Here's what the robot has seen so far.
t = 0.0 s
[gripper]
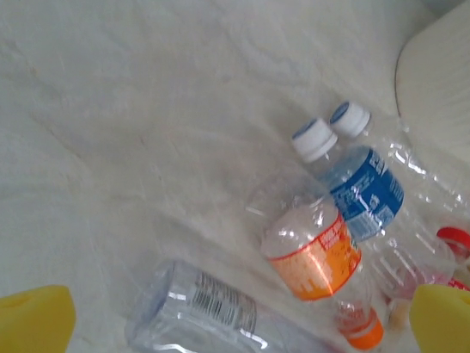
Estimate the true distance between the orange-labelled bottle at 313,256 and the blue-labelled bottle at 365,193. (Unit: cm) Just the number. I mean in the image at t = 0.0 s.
6.0

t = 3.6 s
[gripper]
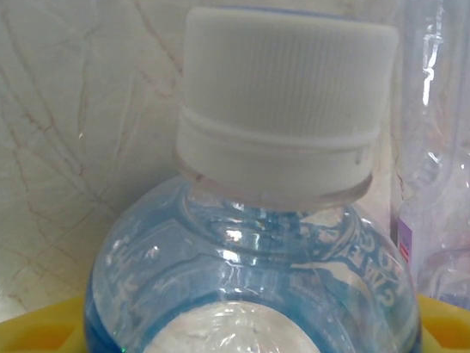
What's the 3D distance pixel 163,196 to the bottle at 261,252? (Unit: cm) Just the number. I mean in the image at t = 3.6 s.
3.0

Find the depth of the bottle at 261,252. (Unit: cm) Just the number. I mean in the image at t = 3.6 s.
6.9

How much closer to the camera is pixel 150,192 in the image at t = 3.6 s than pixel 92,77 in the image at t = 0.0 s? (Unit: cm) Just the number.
13.5

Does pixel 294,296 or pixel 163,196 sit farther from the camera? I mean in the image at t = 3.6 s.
pixel 163,196

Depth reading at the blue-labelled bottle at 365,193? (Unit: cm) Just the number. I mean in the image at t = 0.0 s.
23.5

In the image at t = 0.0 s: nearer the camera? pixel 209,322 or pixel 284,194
pixel 209,322

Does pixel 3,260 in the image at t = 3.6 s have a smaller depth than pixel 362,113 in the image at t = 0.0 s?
yes

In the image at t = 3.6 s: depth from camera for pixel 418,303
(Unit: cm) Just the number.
7.3

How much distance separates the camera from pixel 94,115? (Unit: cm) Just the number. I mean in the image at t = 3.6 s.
7.6

